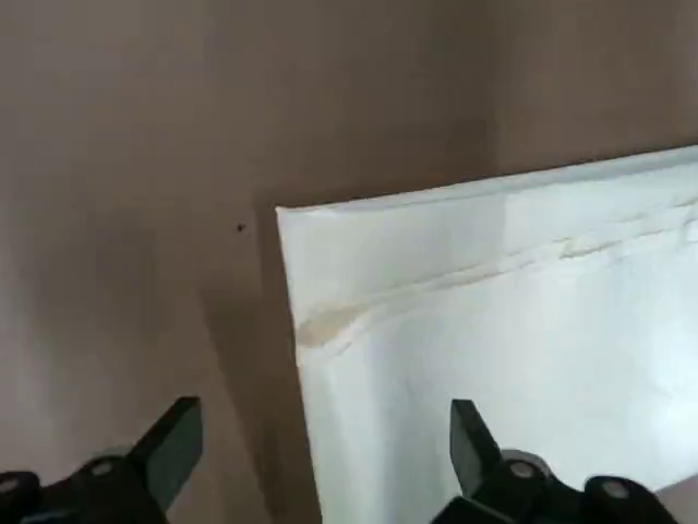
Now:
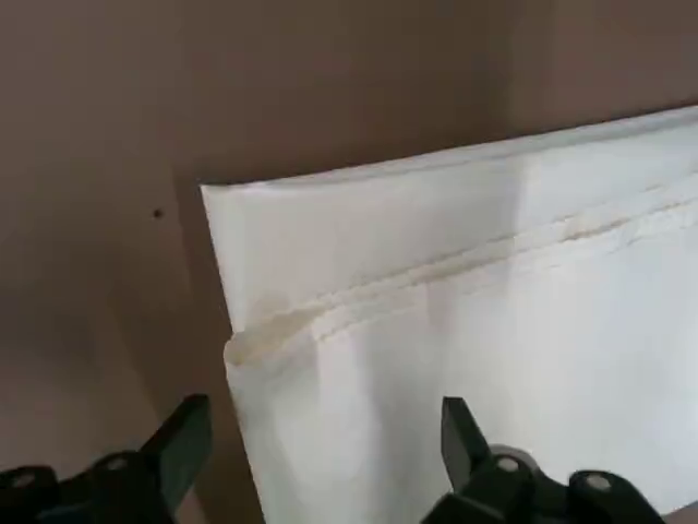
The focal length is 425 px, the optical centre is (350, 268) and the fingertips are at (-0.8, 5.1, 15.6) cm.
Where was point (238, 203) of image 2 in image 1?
[304, 223]
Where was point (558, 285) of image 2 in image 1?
[555, 293]
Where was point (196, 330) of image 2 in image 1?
[265, 321]
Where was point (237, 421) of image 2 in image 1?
[301, 394]
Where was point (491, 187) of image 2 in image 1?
[496, 214]
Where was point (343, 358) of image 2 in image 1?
[381, 347]
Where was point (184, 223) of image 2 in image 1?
[259, 236]
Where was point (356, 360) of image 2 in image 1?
[390, 349]
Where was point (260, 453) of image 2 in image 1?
[317, 422]
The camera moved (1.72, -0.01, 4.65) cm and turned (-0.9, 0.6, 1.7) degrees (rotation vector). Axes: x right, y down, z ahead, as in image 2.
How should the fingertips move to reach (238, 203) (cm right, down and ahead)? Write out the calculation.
Same point in image 1: (304, 223)
Lens distortion: small
Without the rotation = (304, 223) rotated by (0.9, -0.6, -1.7) degrees = (298, 218)
Disparity in x = 298 - 238 = 60 px
Pixels from centre = 298 - 350 = -52 px
Depth = (focal length × move right - pixels from centre × move ahead) / disparity = (425 × 1.72 - (-52) × 4.65) / 60 = (731 - (-241.8)) / 60 = 972.8 / 60 = 16.2 cm
Right of the camera = (x - centre x) × depth / focal length = (238 - 350) × 16.2 / 425 = -4.3 cm
Down from the camera = (y - centre y) × depth / focal length = (203 - 268) × 16.2 / 425 = -2.5 cm
From the fingertips = (right, down, depth) - fingertips = (-4.3, -2.5, 16.2) - (-0.8, 5.1, 15.6) = (-3.5, -7.6, 0.6) cm
Between the fingers? no
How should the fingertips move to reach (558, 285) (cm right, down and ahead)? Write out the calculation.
Same point in image 1: (555, 293)
Lens distortion: small
Without the rotation = (555, 293) rotated by (0.9, -0.6, -1.7) degrees = (550, 280)
Disparity in x = 550 - 558 = -8 px, too small to triangulate
Depth ≈ 22.2 cm
Right of the camera = (x - centre x) × depth / focal length = (558 - 350) × 22.2 / 425 = 10.9 cm
Down from the camera = (y - centre y) × depth / focal length = (285 - 268) × 22.2 / 425 = 0.9 cm
From the fingertips = (right, down, depth) - fingertips = (10.9, 0.9, 22.2) - (-0.8, 5.1, 15.6) = (11.7, -4.2, 6.6) cm
Between the fingers? no
